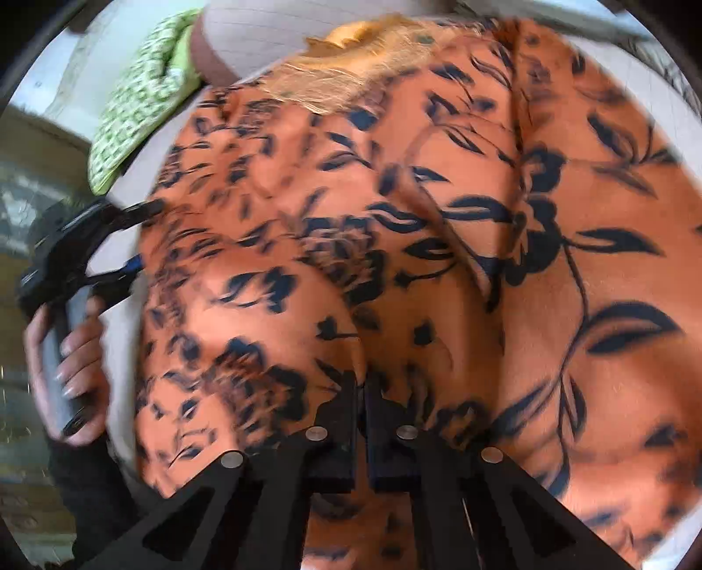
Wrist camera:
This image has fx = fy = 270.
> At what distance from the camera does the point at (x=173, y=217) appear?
Approx. 21.9 centimetres
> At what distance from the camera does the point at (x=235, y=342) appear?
Approx. 16.0 centimetres
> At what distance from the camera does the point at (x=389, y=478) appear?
Approx. 6.5 centimetres
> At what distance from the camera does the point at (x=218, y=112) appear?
Approx. 25.5 centimetres
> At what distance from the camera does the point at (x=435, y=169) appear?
Approx. 13.5 centimetres
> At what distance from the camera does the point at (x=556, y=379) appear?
Approx. 7.7 centimetres
